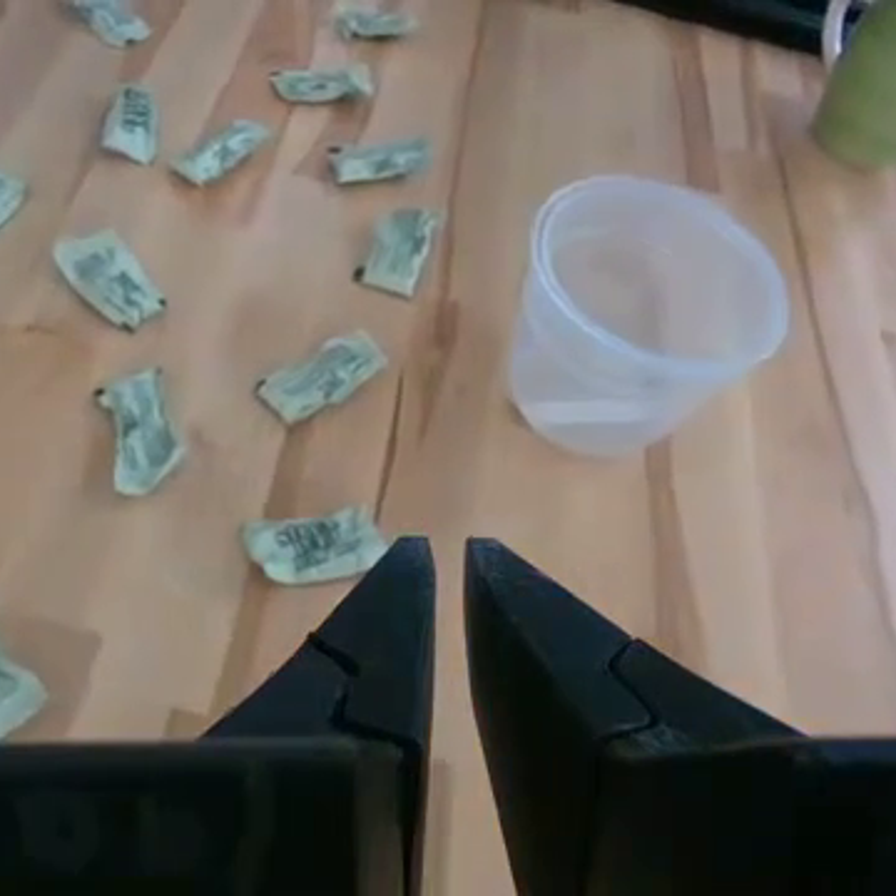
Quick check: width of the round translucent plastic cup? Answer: 0.097 m.
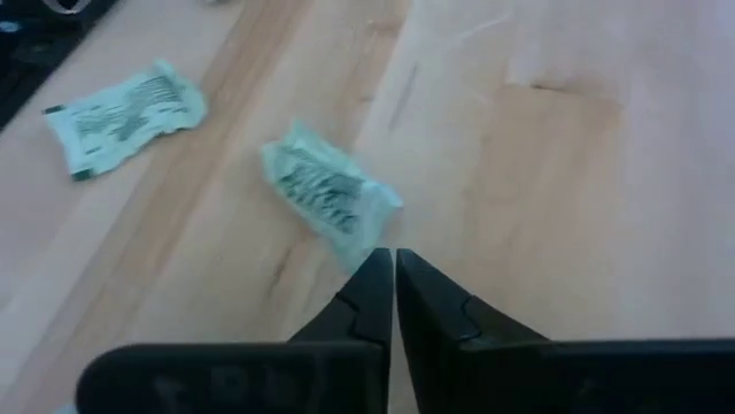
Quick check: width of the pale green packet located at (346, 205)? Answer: 0.025 m.
